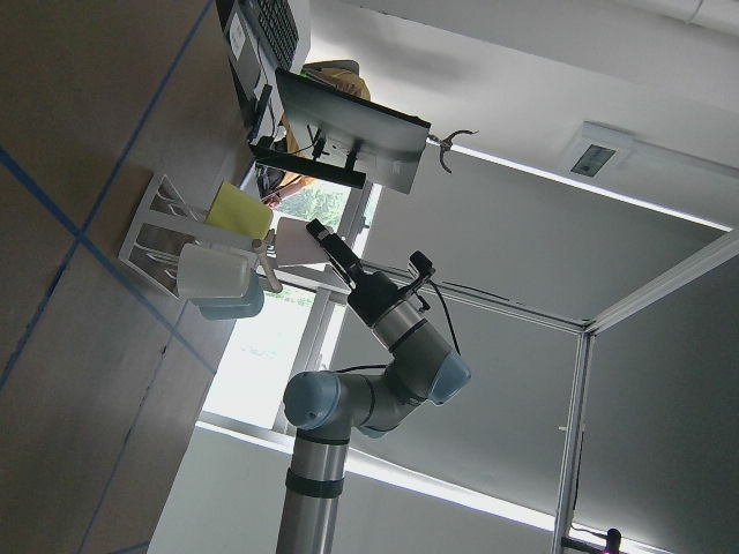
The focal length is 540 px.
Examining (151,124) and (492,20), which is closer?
(151,124)

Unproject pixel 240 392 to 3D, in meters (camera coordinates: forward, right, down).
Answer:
(2.760, -0.665, 0.581)

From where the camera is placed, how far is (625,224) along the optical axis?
2888 mm

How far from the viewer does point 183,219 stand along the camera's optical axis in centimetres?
71.3

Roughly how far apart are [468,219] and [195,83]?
2.226 metres

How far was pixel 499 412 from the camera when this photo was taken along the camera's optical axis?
2.527 meters

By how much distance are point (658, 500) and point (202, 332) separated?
239.3 centimetres

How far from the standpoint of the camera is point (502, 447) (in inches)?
97.68

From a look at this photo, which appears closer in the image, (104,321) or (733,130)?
(104,321)

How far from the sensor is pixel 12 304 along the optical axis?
1.714ft

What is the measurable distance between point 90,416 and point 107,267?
0.223m

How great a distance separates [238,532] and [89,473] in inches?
66.77

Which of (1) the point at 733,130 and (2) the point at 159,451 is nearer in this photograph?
(2) the point at 159,451

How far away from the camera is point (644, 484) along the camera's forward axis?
8.345 ft

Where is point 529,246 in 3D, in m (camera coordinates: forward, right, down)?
(2.842, 0.842, -0.178)

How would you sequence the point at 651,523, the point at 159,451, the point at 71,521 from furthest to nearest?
the point at 651,523 > the point at 159,451 > the point at 71,521

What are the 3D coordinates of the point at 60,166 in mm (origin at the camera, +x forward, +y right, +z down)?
(538, -310, -114)

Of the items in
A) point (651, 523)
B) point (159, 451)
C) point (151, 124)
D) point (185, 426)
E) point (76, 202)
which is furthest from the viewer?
point (651, 523)

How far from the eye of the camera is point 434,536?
7.612 feet

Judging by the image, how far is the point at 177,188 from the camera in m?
0.822

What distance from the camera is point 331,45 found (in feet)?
8.228

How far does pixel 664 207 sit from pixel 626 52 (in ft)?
3.310

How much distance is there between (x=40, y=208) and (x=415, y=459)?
2.186 meters
